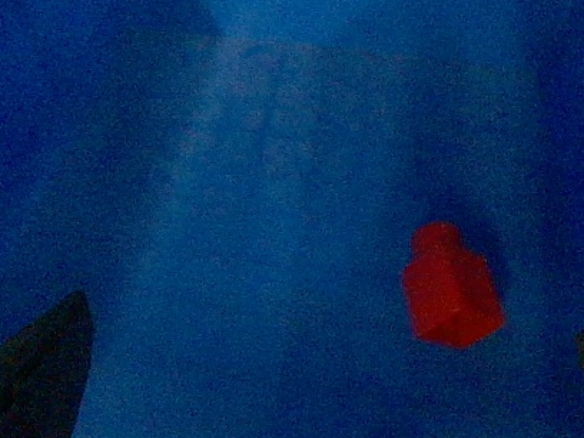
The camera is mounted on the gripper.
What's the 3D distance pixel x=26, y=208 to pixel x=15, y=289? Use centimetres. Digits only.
4.8
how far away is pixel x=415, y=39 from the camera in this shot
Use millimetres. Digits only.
420
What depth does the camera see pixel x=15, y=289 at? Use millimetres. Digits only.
309
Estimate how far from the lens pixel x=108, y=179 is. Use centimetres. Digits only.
35.3
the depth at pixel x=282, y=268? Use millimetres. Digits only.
320
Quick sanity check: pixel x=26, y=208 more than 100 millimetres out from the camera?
yes
